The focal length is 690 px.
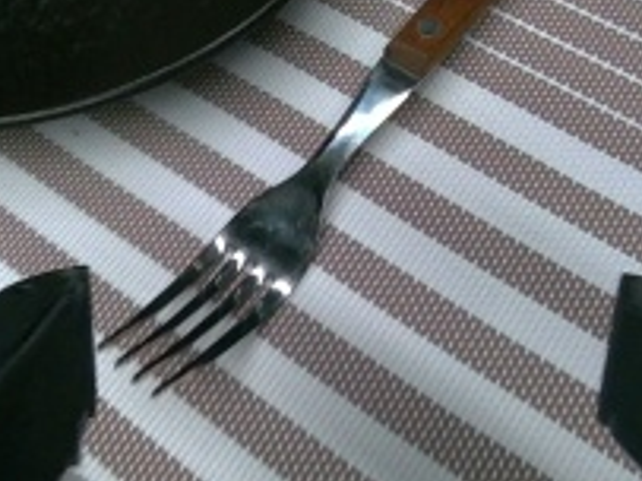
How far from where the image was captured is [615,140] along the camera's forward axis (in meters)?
0.180

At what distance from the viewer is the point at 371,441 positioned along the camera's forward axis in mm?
153

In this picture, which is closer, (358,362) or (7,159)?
(358,362)

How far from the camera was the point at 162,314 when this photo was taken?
0.544 feet

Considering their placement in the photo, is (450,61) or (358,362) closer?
(358,362)

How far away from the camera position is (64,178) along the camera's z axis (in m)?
0.181

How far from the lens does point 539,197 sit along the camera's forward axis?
17.5cm

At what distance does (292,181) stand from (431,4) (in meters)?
0.062

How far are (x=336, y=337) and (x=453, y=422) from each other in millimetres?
33

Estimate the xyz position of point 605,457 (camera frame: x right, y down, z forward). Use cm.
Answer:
(6.1, 4.7, 15.1)

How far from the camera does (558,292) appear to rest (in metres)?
0.165

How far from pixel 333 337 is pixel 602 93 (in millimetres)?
97

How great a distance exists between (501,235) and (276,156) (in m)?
0.061

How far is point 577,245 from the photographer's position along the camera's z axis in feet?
0.557

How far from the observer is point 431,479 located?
15.0cm

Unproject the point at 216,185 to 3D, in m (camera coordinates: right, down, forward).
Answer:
(-0.028, -0.014, 0.179)

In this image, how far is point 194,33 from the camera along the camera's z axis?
17.3 centimetres

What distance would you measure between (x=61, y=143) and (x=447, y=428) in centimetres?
12.5

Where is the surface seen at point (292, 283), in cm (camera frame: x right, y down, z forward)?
(-0.7, 1.0, 16.7)

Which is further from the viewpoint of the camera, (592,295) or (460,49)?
(460,49)
